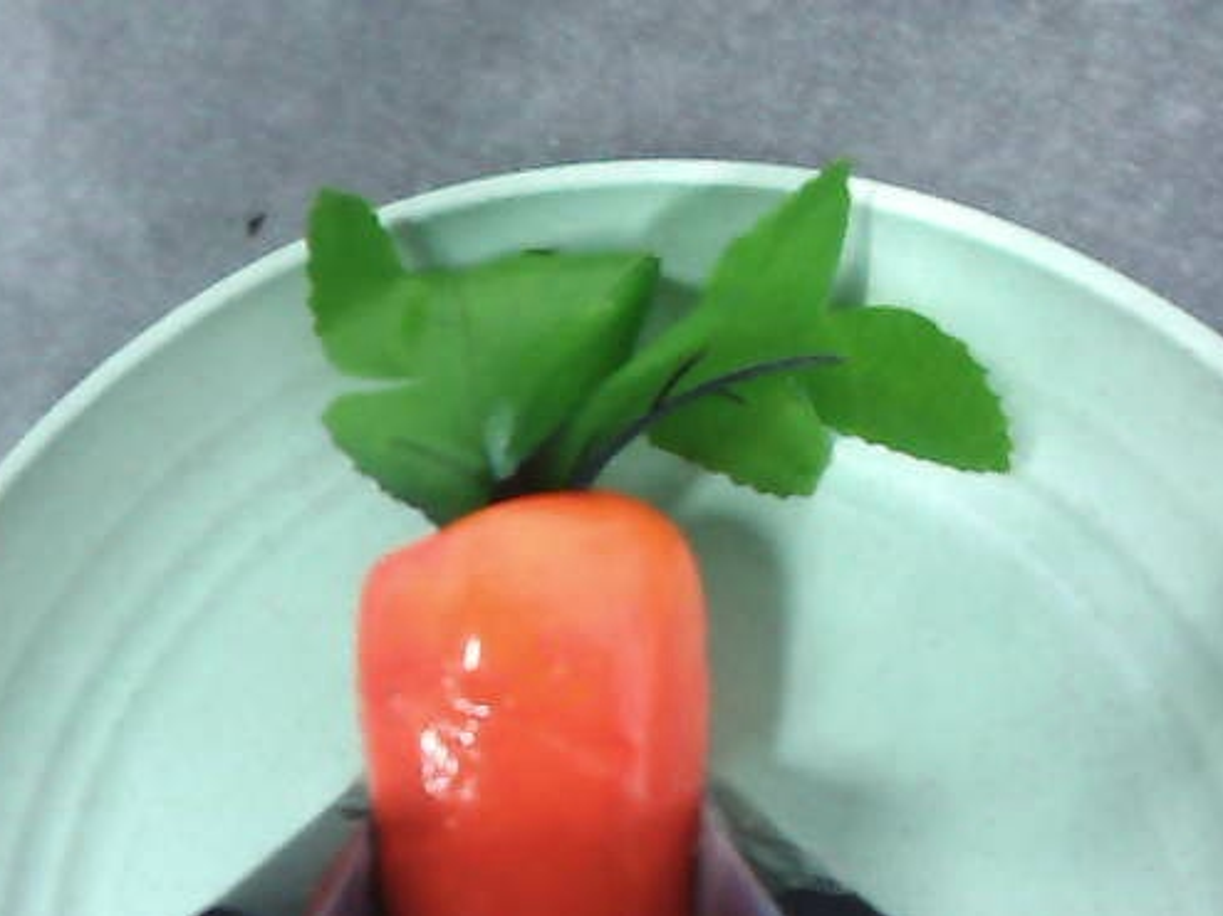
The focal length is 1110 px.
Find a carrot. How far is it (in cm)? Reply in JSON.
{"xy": [533, 637], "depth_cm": 11.0}
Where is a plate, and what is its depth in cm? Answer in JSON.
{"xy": [1018, 694], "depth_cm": 14.0}
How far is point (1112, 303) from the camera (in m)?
0.120
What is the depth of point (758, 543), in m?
0.151
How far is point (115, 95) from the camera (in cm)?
19.0
